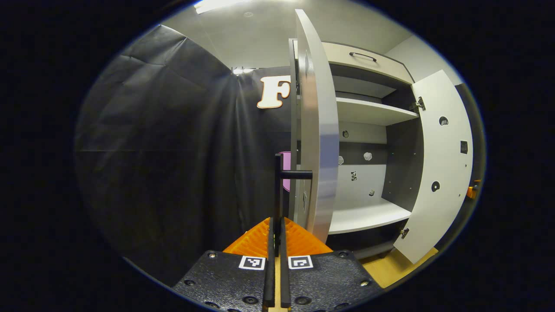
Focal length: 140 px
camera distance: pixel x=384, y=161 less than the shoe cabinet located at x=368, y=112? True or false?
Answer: False.
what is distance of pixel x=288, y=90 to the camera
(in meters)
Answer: Approx. 0.803m.
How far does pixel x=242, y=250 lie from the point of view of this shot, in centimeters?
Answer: Approx. 7.3cm.
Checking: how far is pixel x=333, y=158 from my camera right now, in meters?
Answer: Approx. 0.099m.
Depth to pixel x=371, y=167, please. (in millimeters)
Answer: Approx. 578mm.
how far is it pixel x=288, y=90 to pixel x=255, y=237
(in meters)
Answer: Approx. 0.916m.
